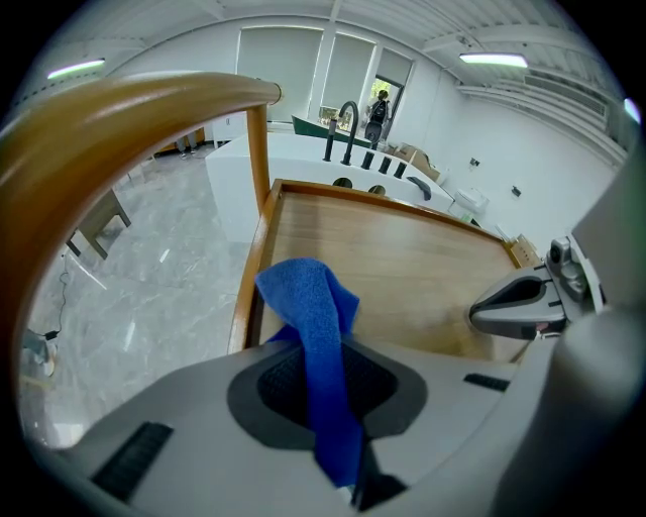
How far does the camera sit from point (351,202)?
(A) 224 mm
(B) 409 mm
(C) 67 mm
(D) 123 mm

A

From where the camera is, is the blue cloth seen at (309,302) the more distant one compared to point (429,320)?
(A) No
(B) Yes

A

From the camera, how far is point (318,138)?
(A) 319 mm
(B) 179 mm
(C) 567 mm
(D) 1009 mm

D

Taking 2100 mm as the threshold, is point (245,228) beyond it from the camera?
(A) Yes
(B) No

B

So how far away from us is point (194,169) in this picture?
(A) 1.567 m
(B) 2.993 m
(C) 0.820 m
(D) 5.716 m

A

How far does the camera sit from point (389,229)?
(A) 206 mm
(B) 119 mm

A

